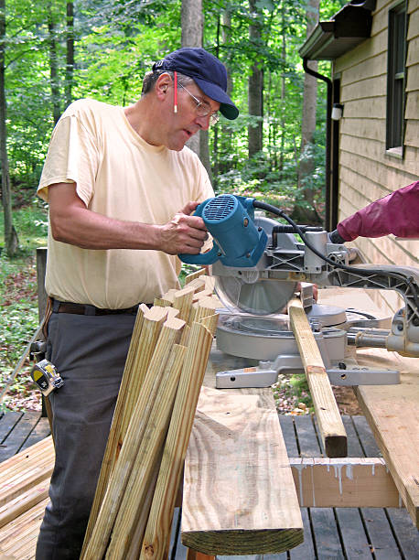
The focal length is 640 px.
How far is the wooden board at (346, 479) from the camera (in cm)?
183.1
